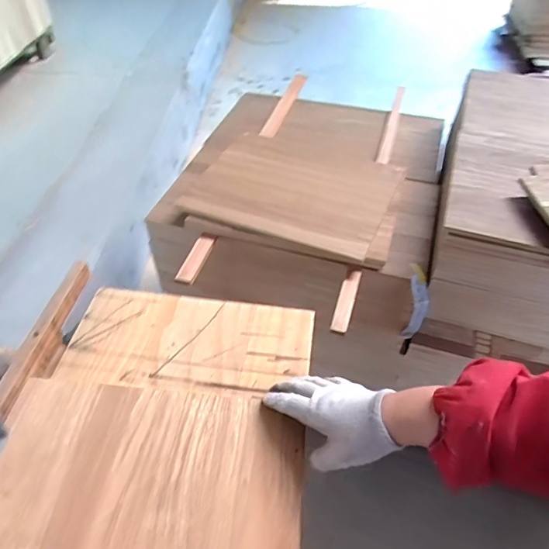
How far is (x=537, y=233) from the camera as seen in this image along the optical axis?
2.561 feet

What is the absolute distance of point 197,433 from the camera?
1.680 ft

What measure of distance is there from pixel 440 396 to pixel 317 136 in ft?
3.17

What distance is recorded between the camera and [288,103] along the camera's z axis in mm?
1282

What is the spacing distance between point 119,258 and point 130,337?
116.1 centimetres

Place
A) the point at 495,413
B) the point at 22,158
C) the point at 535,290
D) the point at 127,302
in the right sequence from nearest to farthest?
the point at 495,413 < the point at 127,302 < the point at 535,290 < the point at 22,158

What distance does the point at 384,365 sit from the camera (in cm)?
115.7

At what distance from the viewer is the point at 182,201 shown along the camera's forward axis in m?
1.00

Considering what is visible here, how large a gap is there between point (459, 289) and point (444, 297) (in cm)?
3.5

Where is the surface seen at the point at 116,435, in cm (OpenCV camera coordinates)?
(-17.4, 17.7, 50.6)

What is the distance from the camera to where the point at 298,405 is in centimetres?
49.1

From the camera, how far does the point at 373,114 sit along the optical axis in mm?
1274

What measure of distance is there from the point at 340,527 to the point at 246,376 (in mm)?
767

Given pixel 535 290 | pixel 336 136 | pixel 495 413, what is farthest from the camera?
pixel 336 136

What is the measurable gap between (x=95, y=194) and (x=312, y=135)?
2.719ft

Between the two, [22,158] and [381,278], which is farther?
[22,158]

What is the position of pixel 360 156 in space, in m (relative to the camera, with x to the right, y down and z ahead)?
(0.213, -0.294, 1.143)

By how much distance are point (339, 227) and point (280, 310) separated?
0.35m

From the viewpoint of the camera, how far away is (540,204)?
777 mm

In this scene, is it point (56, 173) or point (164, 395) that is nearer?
point (164, 395)

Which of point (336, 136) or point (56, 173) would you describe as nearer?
point (336, 136)

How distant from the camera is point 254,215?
965 mm

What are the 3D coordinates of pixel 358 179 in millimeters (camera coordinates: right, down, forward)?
(196, -221, 1068)
